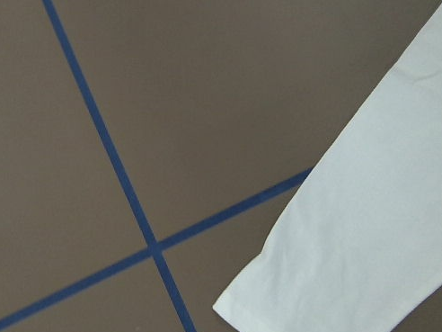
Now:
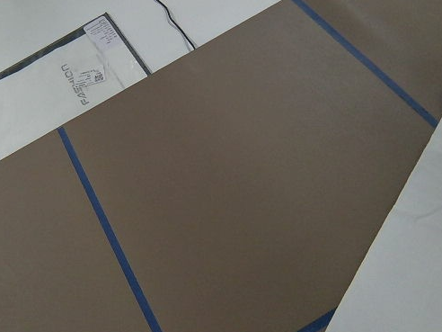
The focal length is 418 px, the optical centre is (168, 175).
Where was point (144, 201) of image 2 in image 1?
[117, 35]
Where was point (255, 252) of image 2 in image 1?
[237, 103]
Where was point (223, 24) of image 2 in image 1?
out of view
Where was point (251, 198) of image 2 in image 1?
[240, 42]
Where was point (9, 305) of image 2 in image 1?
out of view
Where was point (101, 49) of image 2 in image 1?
out of view
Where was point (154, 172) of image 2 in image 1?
[131, 1]
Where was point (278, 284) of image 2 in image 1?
[257, 138]
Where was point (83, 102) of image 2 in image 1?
out of view
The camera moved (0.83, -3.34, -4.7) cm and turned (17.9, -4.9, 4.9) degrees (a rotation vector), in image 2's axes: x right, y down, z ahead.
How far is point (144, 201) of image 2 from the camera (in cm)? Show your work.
In image 1: (117, 35)
Lens distortion: small
With the camera's turn undone = (117, 35) rotated by (-17.9, 4.9, -4.9) degrees = (149, 174)
Disparity in y = 174 − 201 = -27 px
Pixels from centre = 174 − 175 = -1 px
Depth = (focal length × move down − pixels from centre × move ahead) / disparity = (418 × (-3.34) − (-1) × (-4.7)) / (-27) = (-1396.12 − 4.7) / (-27) = -1400.82 / (-27) = 51.9 cm
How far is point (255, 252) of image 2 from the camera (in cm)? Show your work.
In image 1: (237, 103)
Lens distortion: small
With the camera's turn undone = (237, 103) rotated by (-17.9, 4.9, -4.9) degrees = (273, 227)
Disparity in y = 227 − 252 = -25 px
Pixels from centre = 227 − 175 = 52 px
Depth = (focal length × move down − pixels from centre × move ahead) / disparity = (418 × (-3.34) − 52 × (-4.7)) / (-25) = (-1396.12 − (-244.4)) / (-25) = -1151.72 / (-25) = 46.1 cm
